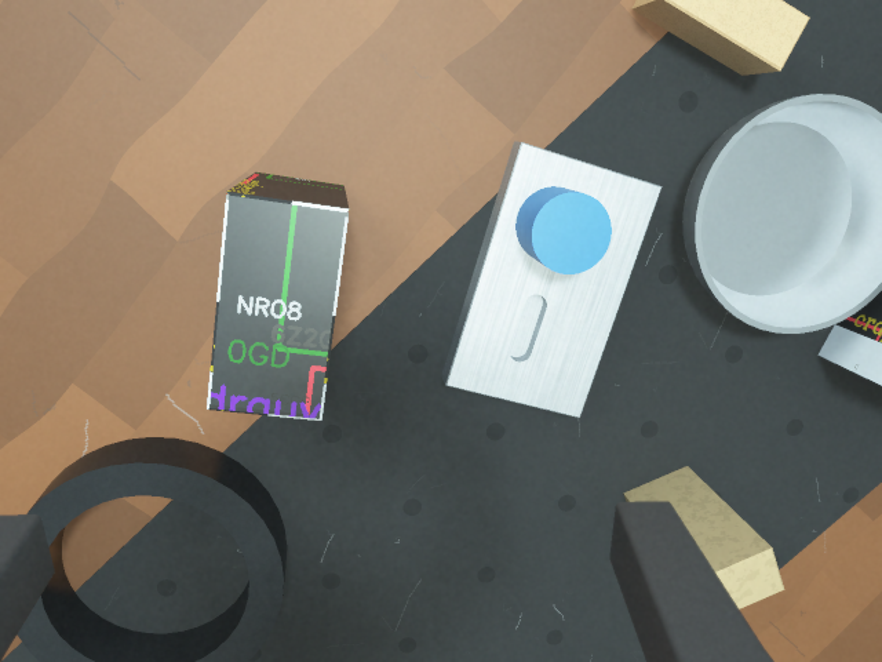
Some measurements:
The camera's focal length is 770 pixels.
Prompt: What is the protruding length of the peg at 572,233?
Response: 2.4 centimetres.

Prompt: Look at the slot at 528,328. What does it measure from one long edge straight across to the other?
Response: 0.9 centimetres.

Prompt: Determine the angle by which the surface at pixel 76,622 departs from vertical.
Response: 0 degrees.

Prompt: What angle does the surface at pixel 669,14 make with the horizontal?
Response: 90 degrees.

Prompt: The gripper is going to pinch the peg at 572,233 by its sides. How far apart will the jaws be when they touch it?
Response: 2.9 centimetres.

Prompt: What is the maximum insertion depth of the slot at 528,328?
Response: 0.6 centimetres.

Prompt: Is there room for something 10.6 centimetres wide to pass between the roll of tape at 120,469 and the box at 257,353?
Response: No.

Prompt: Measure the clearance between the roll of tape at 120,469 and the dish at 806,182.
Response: 18.9 centimetres.

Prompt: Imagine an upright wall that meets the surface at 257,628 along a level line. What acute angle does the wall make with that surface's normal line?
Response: 0 degrees.

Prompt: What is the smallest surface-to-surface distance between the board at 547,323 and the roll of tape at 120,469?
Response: 8.5 centimetres.

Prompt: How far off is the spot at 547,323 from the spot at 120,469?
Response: 16.7 centimetres.

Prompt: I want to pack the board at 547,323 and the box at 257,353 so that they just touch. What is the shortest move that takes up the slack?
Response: 4.9 centimetres.

